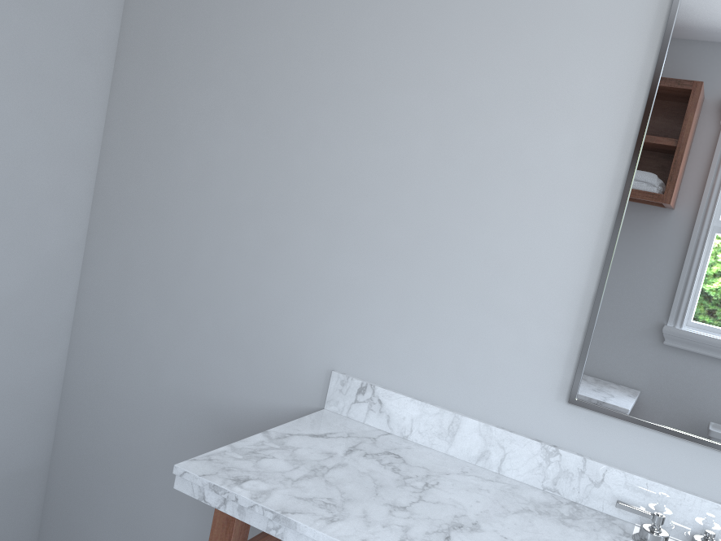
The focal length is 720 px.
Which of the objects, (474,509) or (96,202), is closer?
(474,509)

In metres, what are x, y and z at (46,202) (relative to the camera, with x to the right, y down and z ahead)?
(-0.97, -0.21, 2.21)

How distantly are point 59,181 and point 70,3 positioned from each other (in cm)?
53

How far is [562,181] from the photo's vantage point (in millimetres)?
1711

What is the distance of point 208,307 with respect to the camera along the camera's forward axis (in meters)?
2.17

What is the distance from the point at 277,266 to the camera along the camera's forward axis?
206cm

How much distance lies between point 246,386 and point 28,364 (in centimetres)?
75

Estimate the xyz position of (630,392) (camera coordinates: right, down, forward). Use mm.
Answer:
(604, 274, 1624)

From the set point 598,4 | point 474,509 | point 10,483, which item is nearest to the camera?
point 474,509

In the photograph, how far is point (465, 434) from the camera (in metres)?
1.80

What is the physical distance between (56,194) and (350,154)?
0.97 metres

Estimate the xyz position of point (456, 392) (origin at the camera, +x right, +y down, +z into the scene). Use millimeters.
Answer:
(244, 309, 1827)

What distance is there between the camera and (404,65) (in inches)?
74.1

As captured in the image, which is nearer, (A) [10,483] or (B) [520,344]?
(B) [520,344]

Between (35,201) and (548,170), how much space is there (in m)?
1.50

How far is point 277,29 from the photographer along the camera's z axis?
2051 millimetres

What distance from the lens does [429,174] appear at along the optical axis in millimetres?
1856

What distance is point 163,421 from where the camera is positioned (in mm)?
2246

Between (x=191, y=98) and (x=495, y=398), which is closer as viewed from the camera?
(x=495, y=398)

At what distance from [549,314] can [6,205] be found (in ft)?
5.10

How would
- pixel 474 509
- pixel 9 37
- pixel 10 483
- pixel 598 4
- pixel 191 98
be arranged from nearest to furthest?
pixel 474 509 < pixel 598 4 < pixel 9 37 < pixel 191 98 < pixel 10 483

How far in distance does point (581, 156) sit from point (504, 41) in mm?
343

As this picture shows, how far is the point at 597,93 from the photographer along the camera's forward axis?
168cm
